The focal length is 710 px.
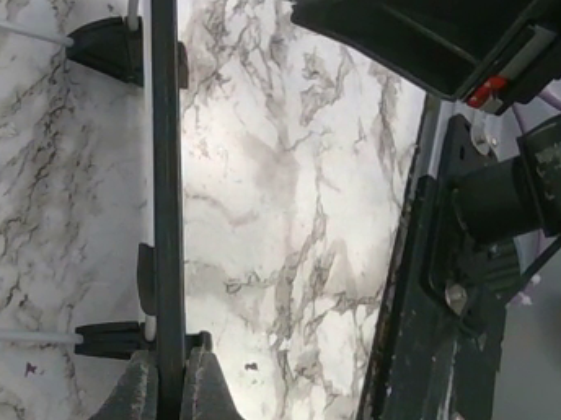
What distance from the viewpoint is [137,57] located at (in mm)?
378

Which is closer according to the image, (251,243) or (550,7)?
(550,7)

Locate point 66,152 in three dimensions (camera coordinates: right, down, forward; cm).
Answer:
(-10.8, -2.9, 35.1)

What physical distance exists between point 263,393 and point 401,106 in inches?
12.03

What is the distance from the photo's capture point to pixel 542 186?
20.95 inches

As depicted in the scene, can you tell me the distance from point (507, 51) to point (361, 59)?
29.6 centimetres

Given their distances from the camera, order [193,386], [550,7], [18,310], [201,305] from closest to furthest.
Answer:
[193,386] < [550,7] < [18,310] < [201,305]

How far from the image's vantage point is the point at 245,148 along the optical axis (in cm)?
45.2

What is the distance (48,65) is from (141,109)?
0.06 meters

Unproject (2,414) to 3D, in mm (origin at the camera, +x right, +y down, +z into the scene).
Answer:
(-119, 87, 285)

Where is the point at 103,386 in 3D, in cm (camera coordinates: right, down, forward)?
(-8.4, 8.4, 32.5)

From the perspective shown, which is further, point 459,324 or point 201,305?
point 459,324

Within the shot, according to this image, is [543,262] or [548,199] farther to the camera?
[543,262]

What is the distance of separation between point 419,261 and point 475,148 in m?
0.16

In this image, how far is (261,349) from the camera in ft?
1.34

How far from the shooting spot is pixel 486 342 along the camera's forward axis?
0.58m

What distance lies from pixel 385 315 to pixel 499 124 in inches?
12.17

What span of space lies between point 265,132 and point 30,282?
205mm

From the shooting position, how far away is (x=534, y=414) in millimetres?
606

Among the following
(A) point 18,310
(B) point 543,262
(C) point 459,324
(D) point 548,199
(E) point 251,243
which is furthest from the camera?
(B) point 543,262

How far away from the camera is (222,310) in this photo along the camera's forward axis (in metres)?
0.40

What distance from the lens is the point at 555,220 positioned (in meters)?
0.53

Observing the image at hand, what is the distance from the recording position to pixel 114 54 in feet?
1.23
